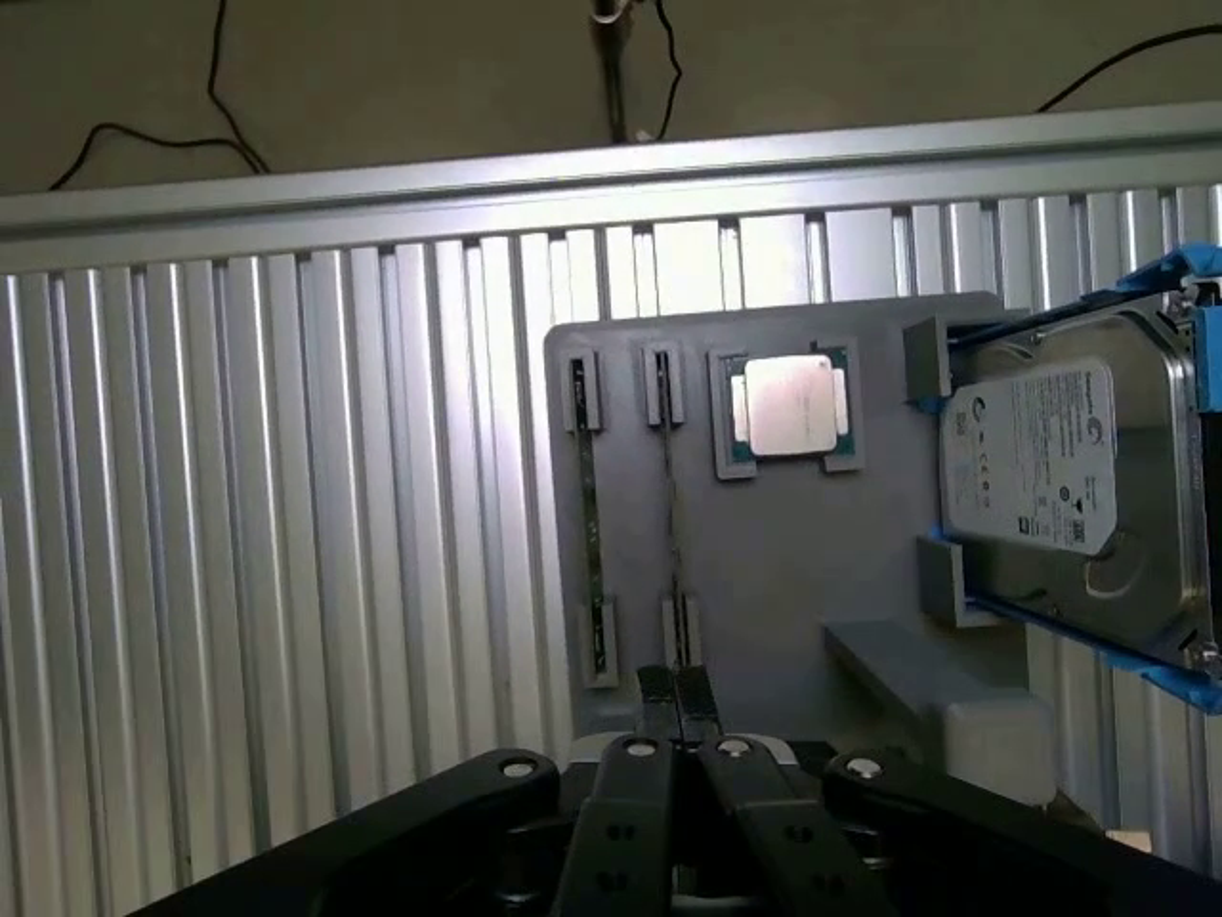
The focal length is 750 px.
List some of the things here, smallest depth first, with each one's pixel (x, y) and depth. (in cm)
silver CPU processor: [1072, 472], 23.3 cm
gray plastic tray: [772, 556], 33.6 cm

